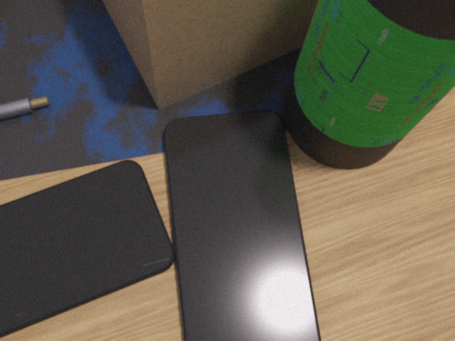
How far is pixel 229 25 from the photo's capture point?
0.968 ft

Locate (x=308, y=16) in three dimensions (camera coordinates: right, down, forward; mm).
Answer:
(48, -91, 331)

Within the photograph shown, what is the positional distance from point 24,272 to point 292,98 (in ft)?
0.584

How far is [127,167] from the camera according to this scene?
1.072 ft

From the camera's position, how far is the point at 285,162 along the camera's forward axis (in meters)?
0.333

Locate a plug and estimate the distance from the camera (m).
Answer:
[21,106], 0.334 m

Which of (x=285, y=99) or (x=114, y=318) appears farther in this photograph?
(x=285, y=99)

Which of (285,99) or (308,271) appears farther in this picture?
(285,99)

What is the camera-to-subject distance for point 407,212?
33.6 centimetres

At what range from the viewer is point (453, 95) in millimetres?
362

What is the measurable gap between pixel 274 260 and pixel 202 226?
4.5 centimetres

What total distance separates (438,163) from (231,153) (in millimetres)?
129

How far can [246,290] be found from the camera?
0.308 metres

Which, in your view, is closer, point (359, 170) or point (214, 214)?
point (214, 214)

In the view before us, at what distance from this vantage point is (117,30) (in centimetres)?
36.3

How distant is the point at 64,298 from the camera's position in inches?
11.90

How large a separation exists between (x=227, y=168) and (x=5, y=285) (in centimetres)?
13.9

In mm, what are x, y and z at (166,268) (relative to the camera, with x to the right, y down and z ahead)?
(-34, 55, 311)
